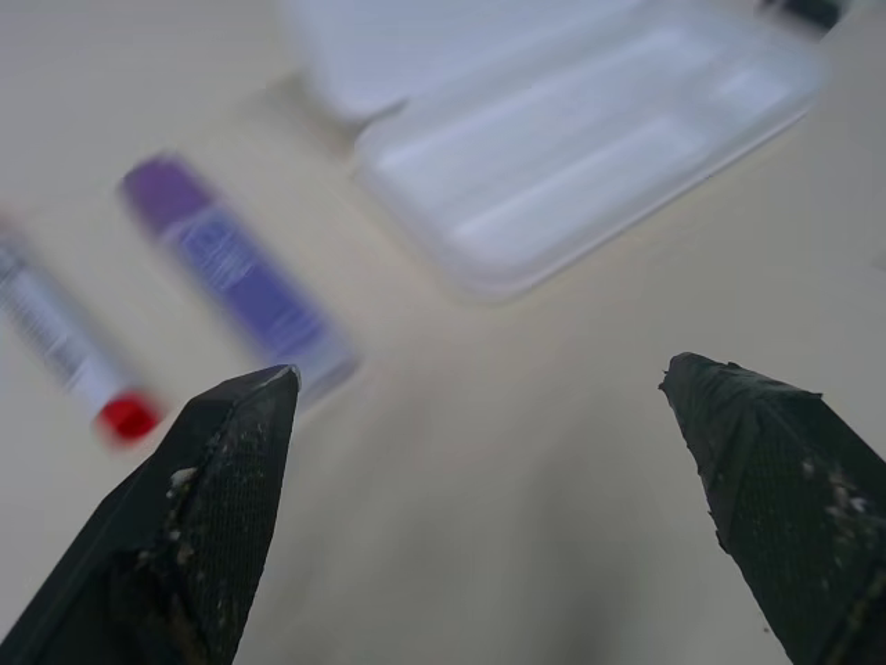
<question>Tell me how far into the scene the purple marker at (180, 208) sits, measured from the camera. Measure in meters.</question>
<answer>0.215 meters</answer>
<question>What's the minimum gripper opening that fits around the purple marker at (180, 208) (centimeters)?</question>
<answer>2.3 centimeters</answer>
